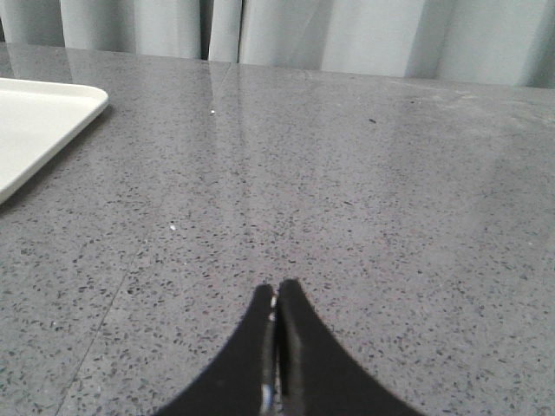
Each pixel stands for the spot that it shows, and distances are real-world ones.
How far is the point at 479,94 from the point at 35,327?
0.554 m

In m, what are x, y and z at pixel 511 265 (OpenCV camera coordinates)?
(0.136, 0.039, 0.247)

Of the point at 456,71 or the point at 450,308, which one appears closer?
the point at 450,308

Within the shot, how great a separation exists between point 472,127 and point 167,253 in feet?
1.157

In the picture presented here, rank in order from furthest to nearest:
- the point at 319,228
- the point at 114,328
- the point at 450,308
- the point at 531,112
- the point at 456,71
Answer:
the point at 456,71
the point at 531,112
the point at 319,228
the point at 450,308
the point at 114,328

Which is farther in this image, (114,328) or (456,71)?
(456,71)

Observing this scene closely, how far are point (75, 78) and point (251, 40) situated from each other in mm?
233

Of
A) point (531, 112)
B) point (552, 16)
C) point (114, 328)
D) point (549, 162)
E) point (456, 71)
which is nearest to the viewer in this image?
point (114, 328)

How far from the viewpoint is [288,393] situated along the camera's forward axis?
85mm

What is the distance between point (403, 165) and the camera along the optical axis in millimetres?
352

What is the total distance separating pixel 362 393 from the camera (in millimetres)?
66

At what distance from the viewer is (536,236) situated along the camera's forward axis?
27.6 cm

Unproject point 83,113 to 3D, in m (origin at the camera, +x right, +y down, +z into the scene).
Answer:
(-0.170, -0.075, 0.383)

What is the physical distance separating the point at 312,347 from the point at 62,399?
0.122 m

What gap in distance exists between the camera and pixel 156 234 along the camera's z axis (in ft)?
0.804

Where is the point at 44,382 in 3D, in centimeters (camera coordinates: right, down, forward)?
(-8.6, 6.9, 16.2)

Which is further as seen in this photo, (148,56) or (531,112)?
(148,56)

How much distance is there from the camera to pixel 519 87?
606 millimetres

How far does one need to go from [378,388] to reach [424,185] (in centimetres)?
27.7

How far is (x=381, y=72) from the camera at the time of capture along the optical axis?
2.019 ft

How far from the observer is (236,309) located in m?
0.201

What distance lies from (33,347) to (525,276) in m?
0.246

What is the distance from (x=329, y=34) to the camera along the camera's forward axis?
62.2 cm
